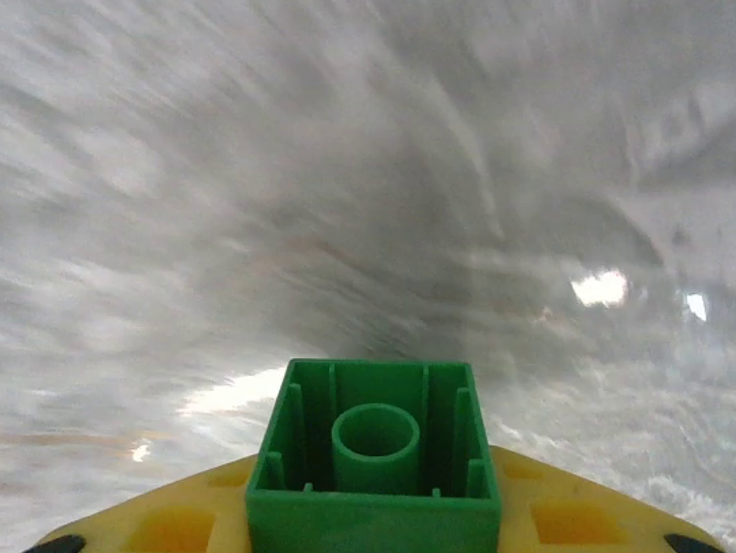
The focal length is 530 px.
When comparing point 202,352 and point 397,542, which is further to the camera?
point 202,352

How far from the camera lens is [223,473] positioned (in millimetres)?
83

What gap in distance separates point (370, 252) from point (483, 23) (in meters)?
0.04

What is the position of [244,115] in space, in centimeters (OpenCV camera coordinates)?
(-2.2, -2.8, 9.3)

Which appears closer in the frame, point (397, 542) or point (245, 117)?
point (397, 542)

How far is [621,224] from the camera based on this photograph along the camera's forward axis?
3.72 inches

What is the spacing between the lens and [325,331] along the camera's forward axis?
10.9cm

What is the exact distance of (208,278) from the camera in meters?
0.11

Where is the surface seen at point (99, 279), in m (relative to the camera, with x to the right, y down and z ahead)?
(-0.055, 0.001, 0.109)

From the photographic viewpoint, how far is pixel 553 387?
0.357ft

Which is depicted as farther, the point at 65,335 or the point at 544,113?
the point at 65,335

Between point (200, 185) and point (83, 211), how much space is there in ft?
0.08

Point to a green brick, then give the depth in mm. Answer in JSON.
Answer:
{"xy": [372, 476], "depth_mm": 77}

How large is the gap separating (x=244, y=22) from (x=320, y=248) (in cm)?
4.1

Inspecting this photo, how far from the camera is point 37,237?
10.7cm

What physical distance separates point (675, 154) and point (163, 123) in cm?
8.9

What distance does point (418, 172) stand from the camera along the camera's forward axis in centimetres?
9.4

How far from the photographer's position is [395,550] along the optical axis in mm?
68
